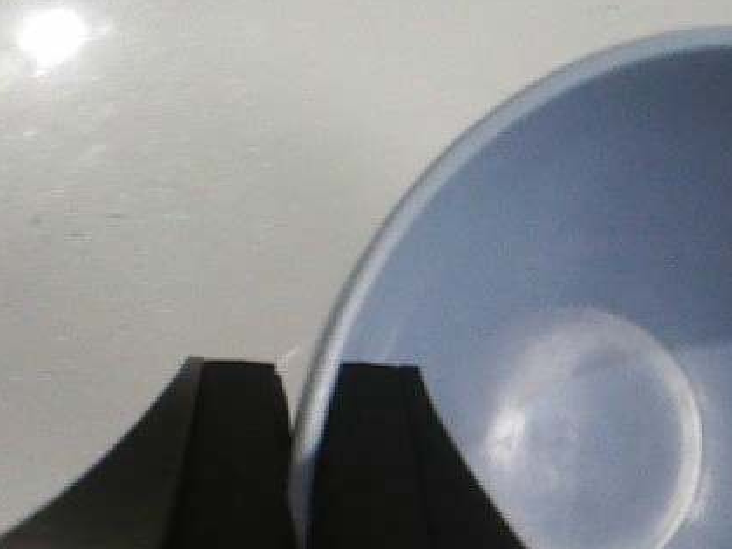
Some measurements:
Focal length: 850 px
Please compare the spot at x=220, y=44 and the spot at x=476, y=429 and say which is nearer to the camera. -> I'd say the spot at x=476, y=429.
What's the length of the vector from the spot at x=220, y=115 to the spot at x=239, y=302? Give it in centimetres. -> It's about 6.2 cm.
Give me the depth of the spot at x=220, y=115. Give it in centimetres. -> About 27.5 cm.
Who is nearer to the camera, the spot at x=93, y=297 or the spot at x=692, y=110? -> Should be the spot at x=692, y=110.
